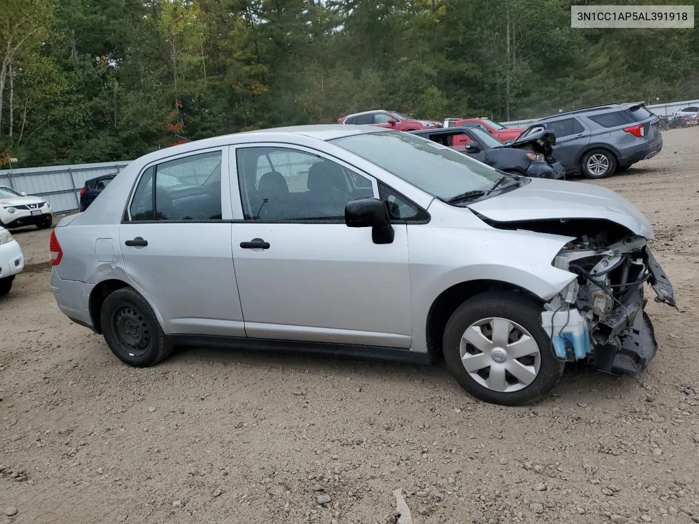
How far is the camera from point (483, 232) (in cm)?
343

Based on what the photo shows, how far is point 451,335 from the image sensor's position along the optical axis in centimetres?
354

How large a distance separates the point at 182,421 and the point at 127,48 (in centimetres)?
3928

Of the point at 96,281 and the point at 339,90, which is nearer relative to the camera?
the point at 96,281

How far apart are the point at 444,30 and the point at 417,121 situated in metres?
27.7

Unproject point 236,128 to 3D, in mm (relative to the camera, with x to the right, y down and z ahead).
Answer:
(-7936, -9397, 42625)

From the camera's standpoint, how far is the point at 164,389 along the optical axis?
14.6 feet

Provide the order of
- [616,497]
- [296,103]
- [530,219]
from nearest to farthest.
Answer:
[616,497] < [530,219] < [296,103]

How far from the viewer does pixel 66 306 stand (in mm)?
5082

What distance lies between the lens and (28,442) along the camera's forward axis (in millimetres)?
3877

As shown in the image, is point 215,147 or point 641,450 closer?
point 641,450

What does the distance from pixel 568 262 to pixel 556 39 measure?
162 feet

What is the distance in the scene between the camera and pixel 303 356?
468 centimetres

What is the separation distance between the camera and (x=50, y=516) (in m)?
3.04

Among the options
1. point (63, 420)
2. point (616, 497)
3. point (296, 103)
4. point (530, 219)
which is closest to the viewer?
point (616, 497)

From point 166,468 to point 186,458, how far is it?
0.40 feet

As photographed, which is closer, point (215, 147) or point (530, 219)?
point (530, 219)

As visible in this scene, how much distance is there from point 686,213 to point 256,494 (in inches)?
312

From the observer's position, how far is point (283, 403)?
3.97 metres

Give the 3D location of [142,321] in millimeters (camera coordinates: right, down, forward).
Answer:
(-1631, 471, 4766)

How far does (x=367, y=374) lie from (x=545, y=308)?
1.46 m

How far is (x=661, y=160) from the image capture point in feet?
54.6

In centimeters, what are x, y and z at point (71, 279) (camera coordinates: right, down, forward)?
(-228, 15, 496)
